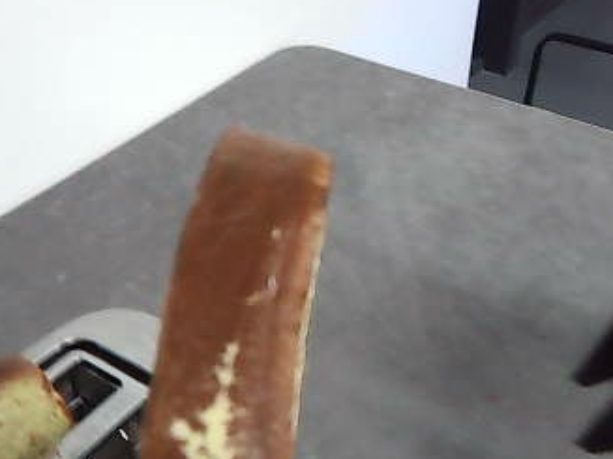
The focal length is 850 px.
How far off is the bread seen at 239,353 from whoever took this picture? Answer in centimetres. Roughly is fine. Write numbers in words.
Eight centimetres
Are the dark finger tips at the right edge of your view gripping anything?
No, nothing can be seen between the dark tips at the right edge.
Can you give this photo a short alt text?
A brown-crusted slice of bread close to the camera, with part of a toaster at the lower left.
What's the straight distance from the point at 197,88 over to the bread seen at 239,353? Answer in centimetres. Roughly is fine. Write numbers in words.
One hundred eight centimetres
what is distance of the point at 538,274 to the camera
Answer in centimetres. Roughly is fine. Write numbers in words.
Eighty-five centimetres
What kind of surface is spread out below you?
It is a mottled grey tabletop with a rounded corner.
